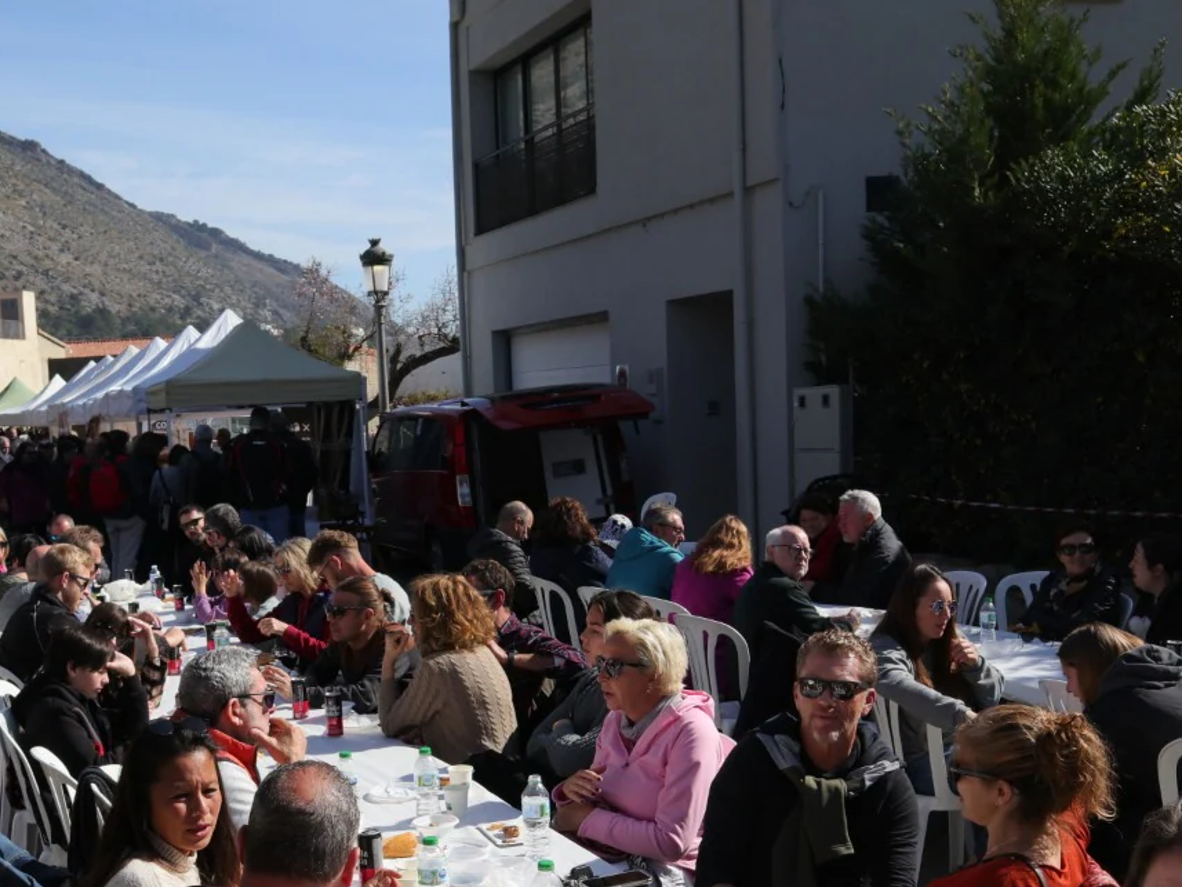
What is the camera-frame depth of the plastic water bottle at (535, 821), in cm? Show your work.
Edges: (536, 773), (535, 858)
Actual size across the line of sight ~ 26.0 cm
Apparent size = sqrt((536 - 535)**2 + (858 - 773)**2) = 85 px
Focal length ~ 1480 px
Depth = focal length * actual size / apparent size = 1480 * 26.0 / 85 = 452.7 cm
